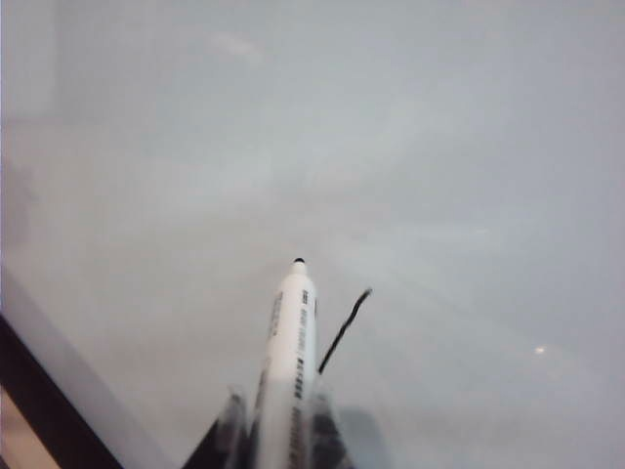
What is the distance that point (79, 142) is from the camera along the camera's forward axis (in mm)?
524

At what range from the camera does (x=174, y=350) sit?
43.6 centimetres

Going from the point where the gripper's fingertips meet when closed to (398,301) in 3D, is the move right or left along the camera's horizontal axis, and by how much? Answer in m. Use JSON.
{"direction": "right", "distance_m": 0.078}

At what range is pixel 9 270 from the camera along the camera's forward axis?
53.3cm

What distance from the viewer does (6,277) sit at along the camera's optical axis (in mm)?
530

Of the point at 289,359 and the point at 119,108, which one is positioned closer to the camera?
the point at 289,359

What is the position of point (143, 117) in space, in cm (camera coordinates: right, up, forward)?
(-19.6, 12.9, 50.0)

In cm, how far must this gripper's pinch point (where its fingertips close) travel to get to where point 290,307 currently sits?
4.2

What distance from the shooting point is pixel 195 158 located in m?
0.470

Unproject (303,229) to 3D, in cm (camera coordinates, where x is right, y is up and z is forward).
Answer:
(-1.4, 0.4, 41.9)

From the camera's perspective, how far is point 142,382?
434mm

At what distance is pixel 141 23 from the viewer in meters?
0.510

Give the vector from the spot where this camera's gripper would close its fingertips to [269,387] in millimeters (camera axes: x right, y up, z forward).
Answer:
(-3, 1, 10)

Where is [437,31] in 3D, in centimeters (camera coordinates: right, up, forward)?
(10.8, 18.2, 40.4)

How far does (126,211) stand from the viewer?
1.617ft

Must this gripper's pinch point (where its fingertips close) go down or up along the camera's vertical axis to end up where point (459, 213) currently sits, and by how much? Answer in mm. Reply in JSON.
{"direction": "up", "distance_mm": 54}

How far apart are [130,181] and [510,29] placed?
0.409 m

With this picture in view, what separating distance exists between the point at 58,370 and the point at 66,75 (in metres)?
0.345

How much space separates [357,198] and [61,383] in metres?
0.362

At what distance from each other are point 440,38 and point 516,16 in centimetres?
6.4

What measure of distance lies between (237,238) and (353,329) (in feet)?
0.487

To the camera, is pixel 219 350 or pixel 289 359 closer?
pixel 289 359

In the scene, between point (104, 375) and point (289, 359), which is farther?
point (104, 375)

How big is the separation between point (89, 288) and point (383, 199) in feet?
1.095

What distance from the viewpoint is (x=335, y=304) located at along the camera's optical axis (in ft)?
1.305
